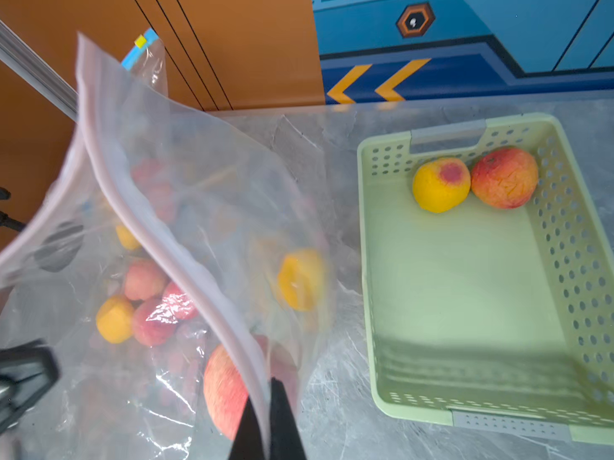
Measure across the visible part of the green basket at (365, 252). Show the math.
Physical size ~ 30.3 cm
Edge pixels: (498, 117), (527, 436)
Size in pixels = sqrt((527 - 498)**2 + (436 - 117)**2) = 320 px
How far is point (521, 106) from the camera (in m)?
0.411
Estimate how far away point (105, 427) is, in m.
0.424
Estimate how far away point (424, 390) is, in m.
0.324
